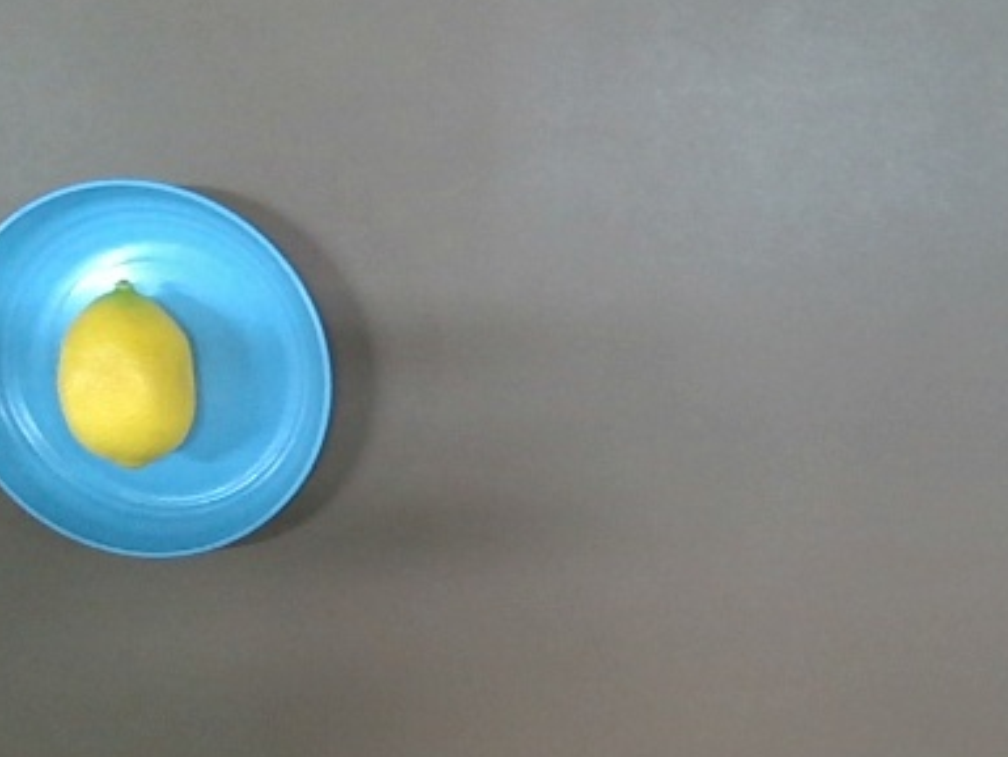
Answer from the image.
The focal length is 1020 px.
Operator: Comparing the lemon with the blue plate located at (250, 433), which is smaller in real life?
Robot: the lemon
Operator: Which side of the image should the lemon move toward to become horizontally centred?
Robot: right
